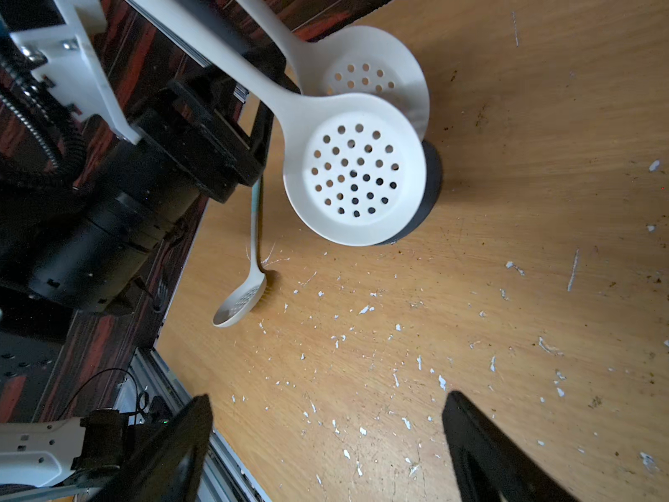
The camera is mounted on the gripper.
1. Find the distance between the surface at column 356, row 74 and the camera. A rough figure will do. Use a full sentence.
Looking through the camera, the surface at column 356, row 74 is about 0.21 m away.
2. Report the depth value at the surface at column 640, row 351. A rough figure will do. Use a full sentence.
The estimated depth of the surface at column 640, row 351 from the camera is 0.19 m.
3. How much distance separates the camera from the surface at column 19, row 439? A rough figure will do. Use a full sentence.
The surface at column 19, row 439 is at a depth of 0.33 m.
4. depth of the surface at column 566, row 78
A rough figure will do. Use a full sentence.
The range from the camera to the surface at column 566, row 78 is 0.27 m.
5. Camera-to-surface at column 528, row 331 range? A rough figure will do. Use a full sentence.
The depth at the surface at column 528, row 331 is 0.23 m.
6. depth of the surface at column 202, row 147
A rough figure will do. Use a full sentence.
The depth of the surface at column 202, row 147 is 0.18 m.
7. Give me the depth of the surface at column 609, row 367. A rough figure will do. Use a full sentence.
Seen from the camera, the surface at column 609, row 367 lies at a depth of 0.20 m.
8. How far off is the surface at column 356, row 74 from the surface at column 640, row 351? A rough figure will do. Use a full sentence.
The 3D distance between the surface at column 640, row 351 and the surface at column 356, row 74 comes to 0.26 m.
